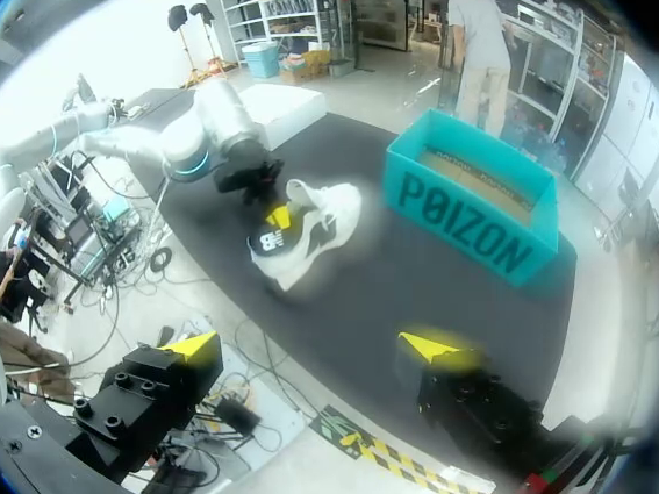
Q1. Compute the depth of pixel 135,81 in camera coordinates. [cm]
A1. Pixel 135,81 has a depth from the camera of 243.8 cm.

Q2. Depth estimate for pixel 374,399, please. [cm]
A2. Relative to the camera, pixel 374,399 sits at a depth of 36.1 cm.

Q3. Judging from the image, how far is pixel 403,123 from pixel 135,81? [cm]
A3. A string stretched from pixel 403,123 to pixel 135,81 would measure 430.1 cm.

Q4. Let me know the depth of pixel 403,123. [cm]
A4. Seen from the camera, pixel 403,123 lies at a depth of 215.9 cm.

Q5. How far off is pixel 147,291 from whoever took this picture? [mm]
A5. Pixel 147,291 appears at a camera distance of 1312 mm.

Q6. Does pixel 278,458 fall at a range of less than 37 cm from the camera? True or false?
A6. False.

